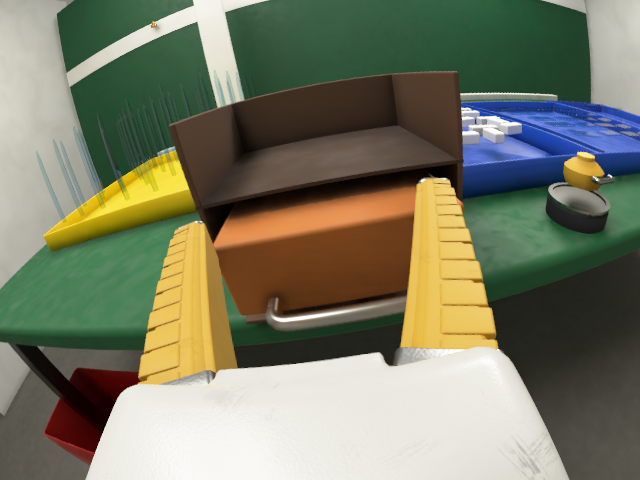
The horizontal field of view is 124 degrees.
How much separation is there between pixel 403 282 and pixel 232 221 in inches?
5.54

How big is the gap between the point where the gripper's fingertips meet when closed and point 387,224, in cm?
5.3

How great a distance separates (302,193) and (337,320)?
0.114 meters

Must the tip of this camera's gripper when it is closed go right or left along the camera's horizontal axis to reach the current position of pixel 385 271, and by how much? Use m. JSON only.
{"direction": "right", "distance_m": 0.052}

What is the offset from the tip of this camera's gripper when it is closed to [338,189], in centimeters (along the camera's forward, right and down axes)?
(7.4, 2.0, -3.0)

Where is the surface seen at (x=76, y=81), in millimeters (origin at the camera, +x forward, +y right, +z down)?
(1649, -2083, -1356)

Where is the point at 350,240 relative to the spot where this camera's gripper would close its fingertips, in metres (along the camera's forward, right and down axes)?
(0.027, 0.025, 0.012)

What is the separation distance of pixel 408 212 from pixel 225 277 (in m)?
0.137

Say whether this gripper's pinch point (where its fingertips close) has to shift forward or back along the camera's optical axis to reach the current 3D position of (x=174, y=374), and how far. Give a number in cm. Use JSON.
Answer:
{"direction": "back", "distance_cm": 10.3}

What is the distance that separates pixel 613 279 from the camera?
970 mm

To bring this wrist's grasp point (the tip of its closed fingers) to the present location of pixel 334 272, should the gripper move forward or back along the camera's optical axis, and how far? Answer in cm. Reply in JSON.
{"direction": "forward", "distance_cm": 3.9}

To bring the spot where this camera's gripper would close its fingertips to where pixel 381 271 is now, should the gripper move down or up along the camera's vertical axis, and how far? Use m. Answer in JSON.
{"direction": "down", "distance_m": 0.034}

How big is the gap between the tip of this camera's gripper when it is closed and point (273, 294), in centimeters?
7.7

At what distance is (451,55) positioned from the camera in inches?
69.14

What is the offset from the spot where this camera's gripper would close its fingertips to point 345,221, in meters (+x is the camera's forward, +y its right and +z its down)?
(0.023, 0.021, 0.000)

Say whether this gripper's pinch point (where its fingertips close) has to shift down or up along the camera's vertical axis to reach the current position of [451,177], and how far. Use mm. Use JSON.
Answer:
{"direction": "up", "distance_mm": 42}

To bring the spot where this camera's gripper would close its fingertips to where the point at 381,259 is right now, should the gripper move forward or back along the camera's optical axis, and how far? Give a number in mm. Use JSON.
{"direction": "forward", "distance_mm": 35}

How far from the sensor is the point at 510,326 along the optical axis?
988 millimetres

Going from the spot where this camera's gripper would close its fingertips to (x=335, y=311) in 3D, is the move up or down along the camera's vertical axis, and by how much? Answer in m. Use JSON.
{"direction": "down", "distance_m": 0.058}

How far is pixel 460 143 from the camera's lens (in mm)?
204
